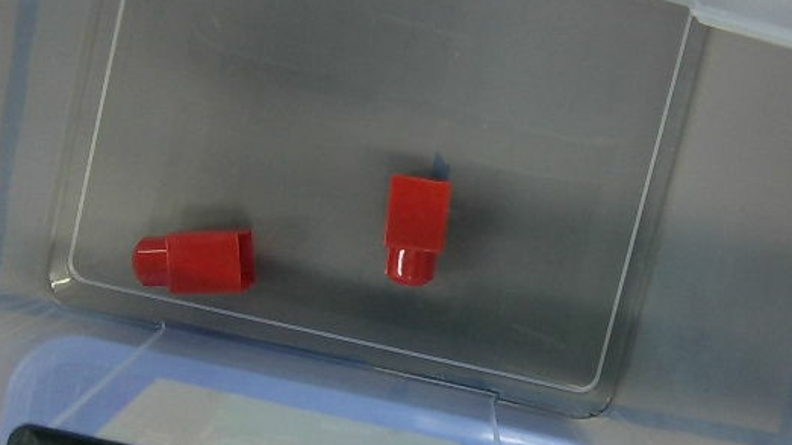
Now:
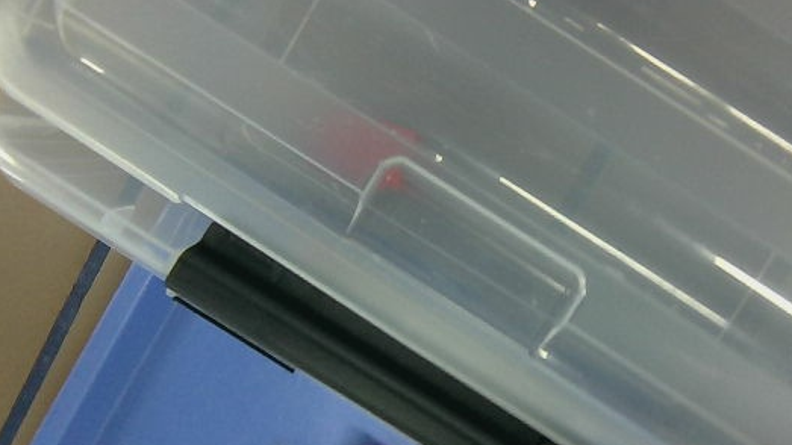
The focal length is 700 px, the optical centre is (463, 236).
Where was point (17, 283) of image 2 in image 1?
out of view
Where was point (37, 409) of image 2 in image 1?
out of view
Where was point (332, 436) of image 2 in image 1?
out of view
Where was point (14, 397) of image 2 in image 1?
out of view
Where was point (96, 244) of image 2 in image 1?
out of view
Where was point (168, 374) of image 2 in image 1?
out of view
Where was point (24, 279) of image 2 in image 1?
out of view
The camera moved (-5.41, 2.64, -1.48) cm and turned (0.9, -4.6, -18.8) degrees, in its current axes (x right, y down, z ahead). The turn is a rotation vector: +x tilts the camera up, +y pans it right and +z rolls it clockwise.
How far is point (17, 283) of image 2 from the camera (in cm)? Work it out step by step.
In image 1: out of view, so can't triangulate
Estimated depth ≈ 43.3 cm
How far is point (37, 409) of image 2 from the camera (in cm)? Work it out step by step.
In image 1: out of view, so can't triangulate
Estimated depth ≈ 43.9 cm
